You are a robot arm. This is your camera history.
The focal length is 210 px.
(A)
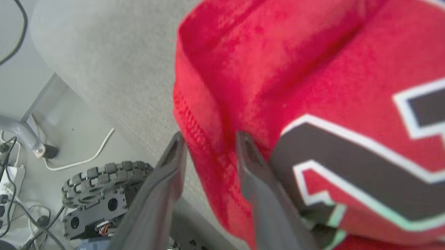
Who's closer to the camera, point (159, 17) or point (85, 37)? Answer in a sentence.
Between point (159, 17) and point (85, 37), the one that comes first in depth is point (159, 17).
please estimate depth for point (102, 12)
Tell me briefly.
The range from the camera to point (102, 12) is 0.236 metres.
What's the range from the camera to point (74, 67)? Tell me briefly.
Point (74, 67) has a depth from the camera of 0.238 metres.
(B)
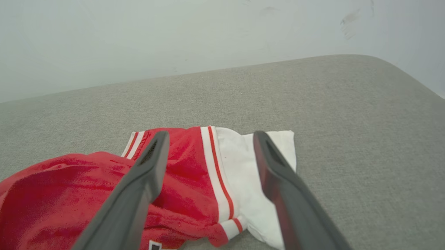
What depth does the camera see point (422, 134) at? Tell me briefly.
The distance between the lens and point (422, 134) is 0.252 metres.
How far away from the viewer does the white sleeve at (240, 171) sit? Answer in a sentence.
The white sleeve at (240, 171) lies at roughly 0.212 metres from the camera.
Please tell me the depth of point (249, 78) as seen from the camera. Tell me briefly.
The distance between the lens and point (249, 78) is 0.388 metres.
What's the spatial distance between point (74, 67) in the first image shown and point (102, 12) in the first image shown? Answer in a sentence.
Between point (74, 67) in the first image shown and point (102, 12) in the first image shown, the distance is 0.073 metres.
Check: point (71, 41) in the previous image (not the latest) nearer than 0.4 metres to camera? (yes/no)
Yes
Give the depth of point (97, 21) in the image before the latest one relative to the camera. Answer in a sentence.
The estimated depth of point (97, 21) in the image before the latest one from the camera is 0.237 metres.
